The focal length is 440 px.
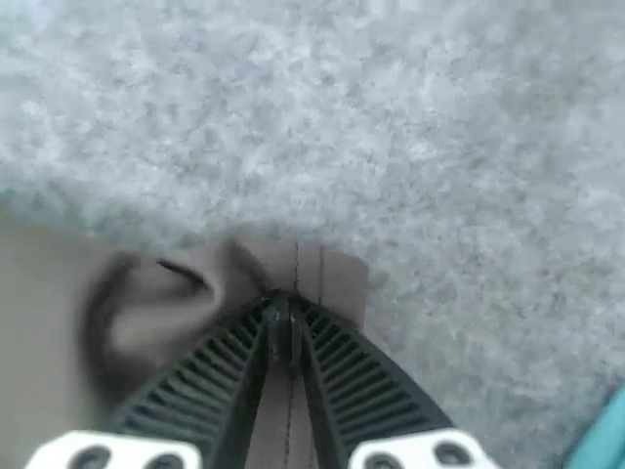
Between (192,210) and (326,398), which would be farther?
(192,210)

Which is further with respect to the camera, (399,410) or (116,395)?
(116,395)

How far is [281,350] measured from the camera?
123 mm

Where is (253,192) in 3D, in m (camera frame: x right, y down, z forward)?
(-0.019, -0.012, 0.121)

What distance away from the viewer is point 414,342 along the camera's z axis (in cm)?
13.0

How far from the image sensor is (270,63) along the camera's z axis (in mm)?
118

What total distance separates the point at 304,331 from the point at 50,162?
0.079 metres

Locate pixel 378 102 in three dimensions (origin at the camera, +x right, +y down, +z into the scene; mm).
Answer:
(15, -37, 122)

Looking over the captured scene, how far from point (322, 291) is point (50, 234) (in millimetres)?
74

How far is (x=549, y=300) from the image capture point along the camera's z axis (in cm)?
13.3

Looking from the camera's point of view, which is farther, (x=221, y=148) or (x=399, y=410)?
(x=221, y=148)

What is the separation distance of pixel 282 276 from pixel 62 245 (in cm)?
5.7

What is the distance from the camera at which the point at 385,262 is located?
0.416 ft

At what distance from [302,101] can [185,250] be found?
0.169 ft

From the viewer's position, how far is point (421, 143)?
0.407 ft

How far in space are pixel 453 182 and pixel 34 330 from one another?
11.8 centimetres

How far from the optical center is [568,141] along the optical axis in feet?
0.420

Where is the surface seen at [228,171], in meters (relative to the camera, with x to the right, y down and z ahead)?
(-0.026, -0.017, 0.120)

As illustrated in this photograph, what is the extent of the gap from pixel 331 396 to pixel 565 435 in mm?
92

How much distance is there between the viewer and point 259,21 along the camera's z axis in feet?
0.383

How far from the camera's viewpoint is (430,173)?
0.411 ft
